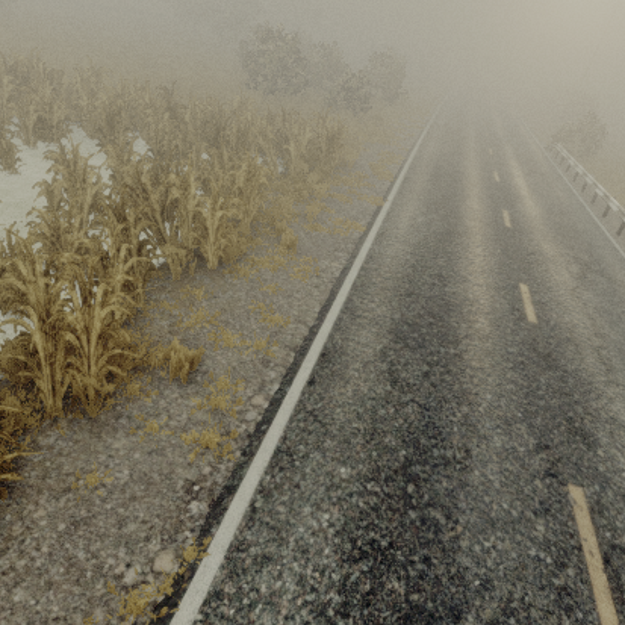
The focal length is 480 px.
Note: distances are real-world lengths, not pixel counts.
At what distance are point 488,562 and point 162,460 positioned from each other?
3.55 metres

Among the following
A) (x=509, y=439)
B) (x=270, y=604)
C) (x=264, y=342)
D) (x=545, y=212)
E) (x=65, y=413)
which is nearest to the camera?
(x=270, y=604)

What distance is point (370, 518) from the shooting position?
5.21m

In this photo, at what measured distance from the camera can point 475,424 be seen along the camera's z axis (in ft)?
22.0

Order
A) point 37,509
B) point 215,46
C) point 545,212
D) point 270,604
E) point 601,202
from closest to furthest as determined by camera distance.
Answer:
point 270,604, point 37,509, point 545,212, point 601,202, point 215,46

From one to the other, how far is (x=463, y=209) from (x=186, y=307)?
10297 millimetres

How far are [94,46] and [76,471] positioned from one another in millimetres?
32460

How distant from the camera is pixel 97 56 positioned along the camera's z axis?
25.2 metres

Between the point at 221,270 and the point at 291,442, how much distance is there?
14.7 feet

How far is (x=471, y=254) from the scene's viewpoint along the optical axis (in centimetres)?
1192

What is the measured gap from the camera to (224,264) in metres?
9.62

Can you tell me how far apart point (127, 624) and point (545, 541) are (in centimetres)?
416

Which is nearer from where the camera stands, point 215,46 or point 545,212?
point 545,212

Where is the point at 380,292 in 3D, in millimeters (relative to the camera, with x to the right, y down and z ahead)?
(1332, -417, 9464)

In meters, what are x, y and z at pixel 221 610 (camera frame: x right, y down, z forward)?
(-0.76, 2.47, 4.25)

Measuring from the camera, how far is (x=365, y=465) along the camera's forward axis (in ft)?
19.0

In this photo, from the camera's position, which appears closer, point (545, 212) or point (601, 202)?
point (545, 212)

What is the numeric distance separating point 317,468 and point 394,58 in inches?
1323

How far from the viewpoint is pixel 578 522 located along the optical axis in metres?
5.64

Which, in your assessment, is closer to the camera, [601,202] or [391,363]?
[391,363]

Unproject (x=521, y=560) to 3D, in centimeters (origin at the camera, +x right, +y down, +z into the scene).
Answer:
(211, 248, 511)

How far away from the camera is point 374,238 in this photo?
11.9 metres

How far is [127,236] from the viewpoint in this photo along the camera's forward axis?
7.47 m
